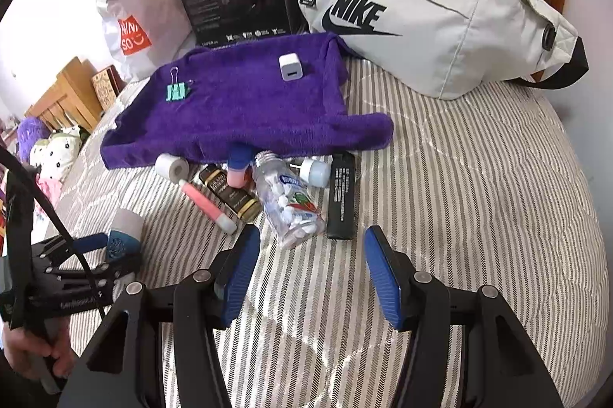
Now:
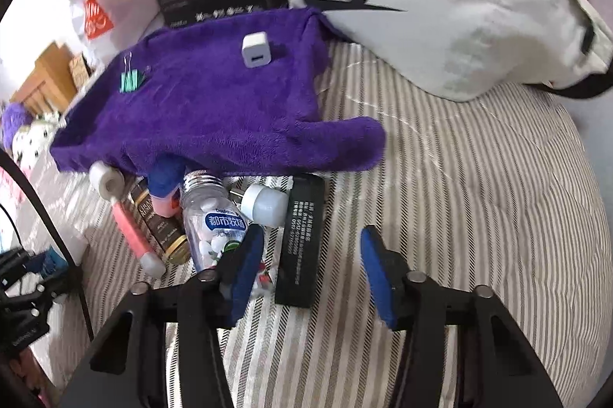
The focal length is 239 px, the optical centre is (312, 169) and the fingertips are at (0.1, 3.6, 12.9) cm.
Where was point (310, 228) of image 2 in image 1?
[347, 184]
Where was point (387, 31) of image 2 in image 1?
[389, 50]
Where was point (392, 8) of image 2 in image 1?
[393, 34]
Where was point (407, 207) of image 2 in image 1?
[411, 173]
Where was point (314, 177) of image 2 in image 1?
[347, 153]
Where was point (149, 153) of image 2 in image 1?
[221, 142]
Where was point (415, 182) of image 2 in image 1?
[416, 156]
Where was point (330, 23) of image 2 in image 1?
[346, 45]
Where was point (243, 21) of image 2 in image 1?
[275, 43]
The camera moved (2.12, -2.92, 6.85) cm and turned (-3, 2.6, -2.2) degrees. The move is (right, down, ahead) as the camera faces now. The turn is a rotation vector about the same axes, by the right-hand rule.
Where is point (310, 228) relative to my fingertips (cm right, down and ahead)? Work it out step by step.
Match in image 1: (347, 184)
Lens distortion: small
Corrected for the turn = (347, 184) rotated by (3, -2.6, 2.2) degrees = (336, 173)
Shift in y = 173 − 228 = -55 px
Pixels from centre = 173 − 169 = 4 px
Depth = (focal length × move down − pixels from centre × move ahead) / shift = (239 × (-2.92) − 4 × 6.85) / (-55) = (-697.88 − 27.4) / (-55) = -725.28 / (-55) = 13.2 cm
Right of the camera = (x − centre x) × depth / focal length = (310 − 312) × 13.2 / 239 = -0.1 cm
Down from the camera = (y − centre y) × depth / focal length = (228 − 169) × 13.2 / 239 = 3.3 cm
From the fingertips = (right, down, depth) − fingertips = (-0.1, 3.3, 13.2) − (0.1, 3.6, 12.9) = (-0.2, -0.3, 0.3) cm
Between the fingers? yes
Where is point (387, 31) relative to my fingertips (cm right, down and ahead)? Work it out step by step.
Match in image 1: (389, 50)
Lens distortion: too large to triangulate
Depth by eye ≈ 18.1 cm
Right of the camera ≈ 6.6 cm
Down from the camera ≈ -12.4 cm
From the fingertips = (right, down, depth) − fingertips = (6.6, -12.4, 18.1) − (0.1, 3.6, 12.9) = (6.5, -16.0, 5.2) cm
Between the fingers? no
